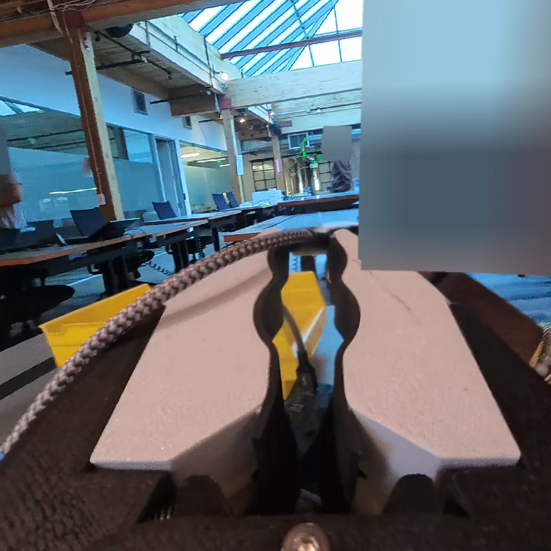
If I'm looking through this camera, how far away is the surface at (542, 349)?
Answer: 287 millimeters
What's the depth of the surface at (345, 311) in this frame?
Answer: 102 millimeters
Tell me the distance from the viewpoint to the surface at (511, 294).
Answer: 2903 millimeters
